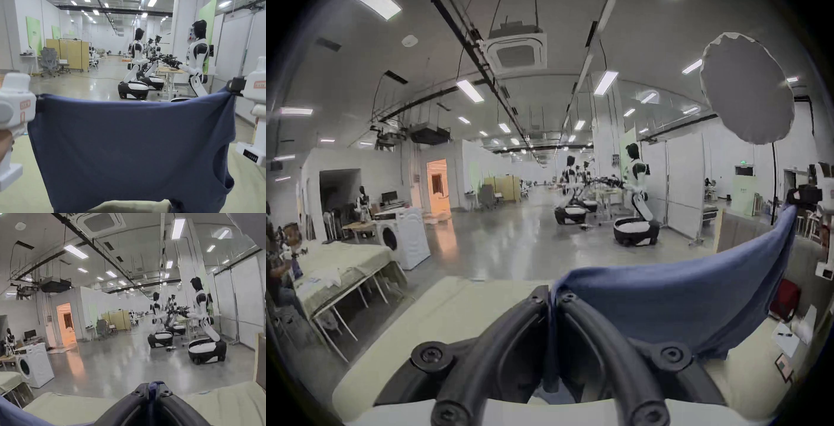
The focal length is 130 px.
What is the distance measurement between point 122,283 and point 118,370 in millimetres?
6269

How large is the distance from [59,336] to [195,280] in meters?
7.628

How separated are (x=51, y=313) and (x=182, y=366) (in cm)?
778.3

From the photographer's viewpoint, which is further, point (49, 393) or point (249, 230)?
point (49, 393)

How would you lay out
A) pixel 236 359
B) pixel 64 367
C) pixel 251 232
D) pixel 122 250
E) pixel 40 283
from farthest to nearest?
pixel 122 250
pixel 40 283
pixel 64 367
pixel 236 359
pixel 251 232

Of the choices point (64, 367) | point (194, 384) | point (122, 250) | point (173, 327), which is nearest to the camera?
point (194, 384)

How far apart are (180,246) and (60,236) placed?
5.264 meters

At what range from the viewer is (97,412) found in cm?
78.7

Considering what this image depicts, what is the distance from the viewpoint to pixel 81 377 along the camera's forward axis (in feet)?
8.448

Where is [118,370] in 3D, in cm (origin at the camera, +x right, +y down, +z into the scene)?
(-33.8, 106.8, 271.2)

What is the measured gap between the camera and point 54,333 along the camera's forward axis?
23.807ft

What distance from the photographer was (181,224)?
299.2cm

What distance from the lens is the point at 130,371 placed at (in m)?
2.539

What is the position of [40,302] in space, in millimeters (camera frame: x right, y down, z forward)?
(-5358, -1015, 6632)

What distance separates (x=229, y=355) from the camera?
207.3 centimetres

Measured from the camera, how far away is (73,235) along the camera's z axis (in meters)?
4.608

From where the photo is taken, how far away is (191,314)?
1.986 m

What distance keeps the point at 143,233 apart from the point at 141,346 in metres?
5.509

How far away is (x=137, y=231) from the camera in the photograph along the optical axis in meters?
5.732

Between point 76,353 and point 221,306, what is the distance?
527.0cm

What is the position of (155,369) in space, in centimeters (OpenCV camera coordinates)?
(39.9, 93.9, 238.2)

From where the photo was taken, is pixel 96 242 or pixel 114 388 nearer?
pixel 114 388

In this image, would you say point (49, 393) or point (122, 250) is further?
point (122, 250)
